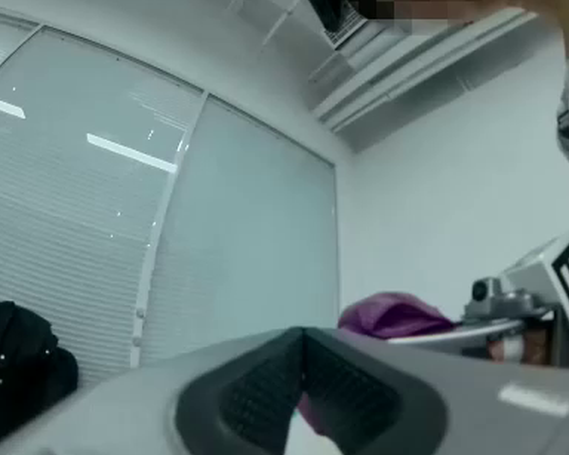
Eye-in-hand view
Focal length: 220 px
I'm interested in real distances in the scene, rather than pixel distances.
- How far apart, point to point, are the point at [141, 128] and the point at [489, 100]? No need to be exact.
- 2145 millimeters
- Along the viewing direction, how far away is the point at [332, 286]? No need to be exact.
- 1416 millimeters
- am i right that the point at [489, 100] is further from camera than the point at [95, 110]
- yep
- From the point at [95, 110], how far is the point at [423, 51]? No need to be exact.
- 2029 millimeters
